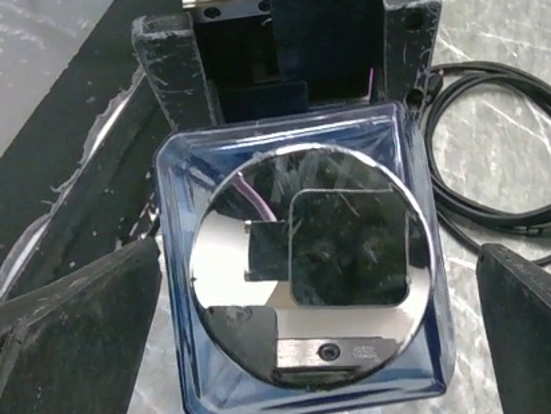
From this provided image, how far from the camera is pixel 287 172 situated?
98mm

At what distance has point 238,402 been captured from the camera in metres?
0.11

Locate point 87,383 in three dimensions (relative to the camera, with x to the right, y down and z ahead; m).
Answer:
(-0.034, 0.033, 0.112)

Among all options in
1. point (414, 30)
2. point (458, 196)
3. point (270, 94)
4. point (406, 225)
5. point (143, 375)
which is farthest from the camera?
point (458, 196)

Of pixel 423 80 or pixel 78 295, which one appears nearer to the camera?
pixel 78 295

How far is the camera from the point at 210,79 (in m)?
0.22

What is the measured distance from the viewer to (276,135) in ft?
0.39

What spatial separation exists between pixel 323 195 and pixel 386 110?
1.29 inches

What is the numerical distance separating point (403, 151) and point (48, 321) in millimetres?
72

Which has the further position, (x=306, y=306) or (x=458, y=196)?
(x=458, y=196)

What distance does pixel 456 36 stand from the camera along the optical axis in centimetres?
48.2

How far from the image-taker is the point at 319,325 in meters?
0.10

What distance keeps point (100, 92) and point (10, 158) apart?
0.08m

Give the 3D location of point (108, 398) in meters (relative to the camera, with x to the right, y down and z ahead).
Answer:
(-0.033, 0.039, 0.123)

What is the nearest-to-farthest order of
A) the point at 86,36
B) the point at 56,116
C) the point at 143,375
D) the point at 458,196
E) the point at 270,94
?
1. the point at 270,94
2. the point at 143,375
3. the point at 458,196
4. the point at 56,116
5. the point at 86,36

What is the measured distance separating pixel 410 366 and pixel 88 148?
35.7 centimetres

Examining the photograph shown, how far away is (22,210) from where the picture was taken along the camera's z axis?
40.2 cm

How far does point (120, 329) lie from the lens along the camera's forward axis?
129 mm

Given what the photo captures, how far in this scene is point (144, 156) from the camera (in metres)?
0.43

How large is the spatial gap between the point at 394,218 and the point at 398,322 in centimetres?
1.9

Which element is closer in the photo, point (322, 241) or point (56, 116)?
point (322, 241)

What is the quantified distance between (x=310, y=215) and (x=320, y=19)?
0.442 feet

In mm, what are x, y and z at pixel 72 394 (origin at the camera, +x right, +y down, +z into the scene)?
(-35, 33, 107)
